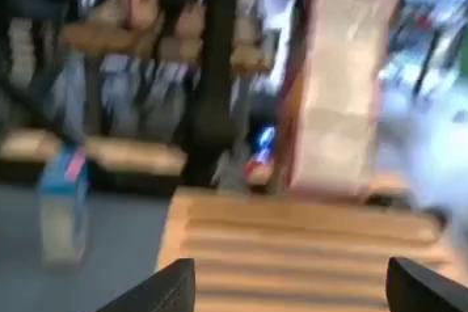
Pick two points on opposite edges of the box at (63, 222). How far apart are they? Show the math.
Actual span ≈ 14.1 cm
Edges: (63, 152), (63, 261)
Apparent span = 261 - 152 = 109 px
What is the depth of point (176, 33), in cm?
171.3
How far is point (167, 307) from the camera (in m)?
0.082
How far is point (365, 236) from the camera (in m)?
0.421
